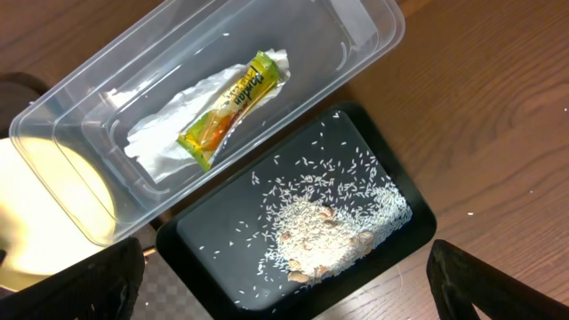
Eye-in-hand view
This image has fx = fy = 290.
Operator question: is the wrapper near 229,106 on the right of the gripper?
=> No.
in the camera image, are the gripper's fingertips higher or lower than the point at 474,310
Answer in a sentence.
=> In the camera image, the gripper's fingertips appear higher than the point at 474,310.
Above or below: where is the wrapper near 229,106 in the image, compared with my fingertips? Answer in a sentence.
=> The wrapper near 229,106 appears above the fingertips in the image.
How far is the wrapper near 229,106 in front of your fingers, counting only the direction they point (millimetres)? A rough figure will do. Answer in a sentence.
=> The axial distance from the jaws to the wrapper near 229,106 is 228mm.
